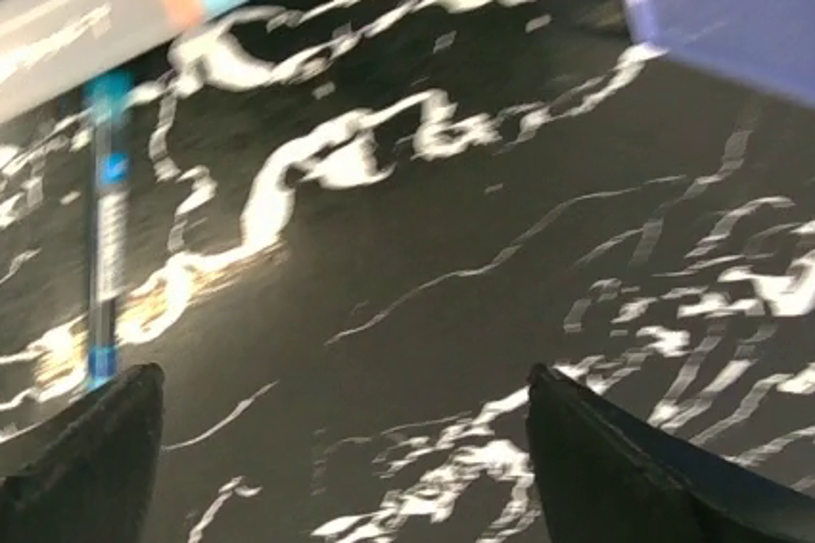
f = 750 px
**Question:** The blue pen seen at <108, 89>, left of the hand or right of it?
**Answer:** left

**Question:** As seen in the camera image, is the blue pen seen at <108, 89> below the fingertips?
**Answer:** no

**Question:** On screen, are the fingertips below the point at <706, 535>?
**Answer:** no

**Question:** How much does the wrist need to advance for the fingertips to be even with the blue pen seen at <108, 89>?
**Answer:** 78 millimeters

